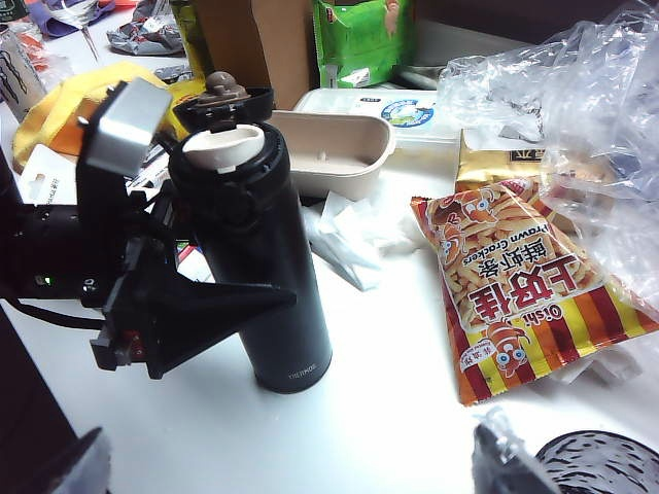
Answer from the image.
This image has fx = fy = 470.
Q: Quick one: depth of the spot at pixel x=277, y=109?
A: 59 centimetres B: 98 centimetres
A: A
Q: Not the pixel distance, the real one: how far is the spot at pixel x=511, y=425 from the spot at pixel x=416, y=204?
A: 21 centimetres B: 44 centimetres
A: A
Q: The spot at pixel x=596, y=175 — depth?
A: 8 centimetres B: 4 centimetres C: 33 centimetres D: 16 centimetres
A: C
Q: dist the spot at pixel x=596, y=175 to the spot at pixel x=146, y=460?
A: 80 centimetres B: 38 centimetres C: 55 centimetres
A: B
Q: Which is closest to the camera between the spot at pixel x=129, y=105 and the spot at pixel x=416, y=204?
A: the spot at pixel x=129, y=105 B: the spot at pixel x=416, y=204
A: A
Q: From where this photo was taken, how far away is the spot at pixel x=146, y=460?
A: 73 centimetres B: 34 centimetres
A: B
